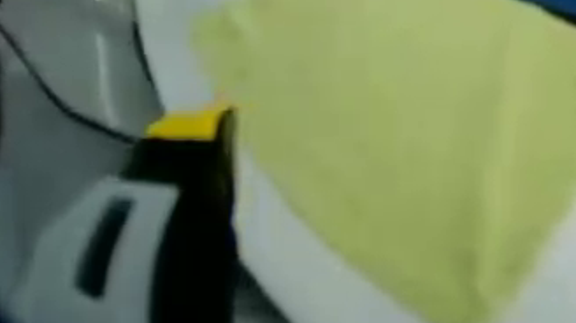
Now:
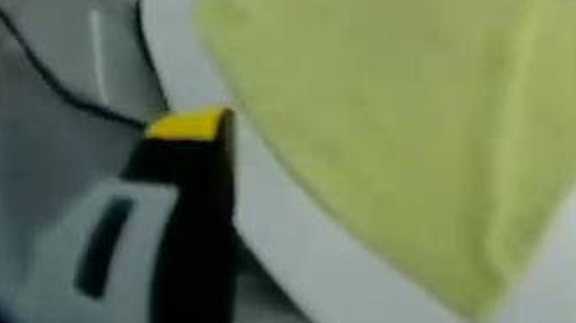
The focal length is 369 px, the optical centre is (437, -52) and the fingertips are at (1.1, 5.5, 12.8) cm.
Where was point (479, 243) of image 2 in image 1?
[469, 270]
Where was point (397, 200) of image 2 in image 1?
[388, 227]
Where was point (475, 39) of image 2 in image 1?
[467, 68]
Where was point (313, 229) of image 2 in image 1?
[307, 251]
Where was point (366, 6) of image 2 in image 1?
[360, 34]
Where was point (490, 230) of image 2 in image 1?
[480, 258]
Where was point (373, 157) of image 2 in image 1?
[364, 184]
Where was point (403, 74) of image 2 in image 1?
[395, 104]
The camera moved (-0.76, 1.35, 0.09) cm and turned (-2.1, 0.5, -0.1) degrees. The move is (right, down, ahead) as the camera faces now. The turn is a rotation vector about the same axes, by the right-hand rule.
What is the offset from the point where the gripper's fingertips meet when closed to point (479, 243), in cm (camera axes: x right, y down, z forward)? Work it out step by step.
Same point in image 1: (469, 270)
Lens distortion: too large to triangulate
Estimated depth: about 14.7 cm
Right of the camera: about 2.2 cm
Down from the camera: about 15.5 cm
Offset = (right, down, depth) - fingertips = (2.2, 15.5, 14.7) - (1.1, 5.5, 12.8) = (1.1, 10.0, 1.9) cm
Between the fingers? no
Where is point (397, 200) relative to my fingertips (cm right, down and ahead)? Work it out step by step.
Same point in image 1: (388, 227)
Lens distortion: too large to triangulate
Estimated depth: about 17.3 cm
Right of the camera: about -2.3 cm
Down from the camera: about 14.3 cm
Offset = (right, down, depth) - fingertips = (-2.3, 14.3, 17.3) - (1.1, 5.5, 12.8) = (-3.4, 8.8, 4.5) cm
Between the fingers? no
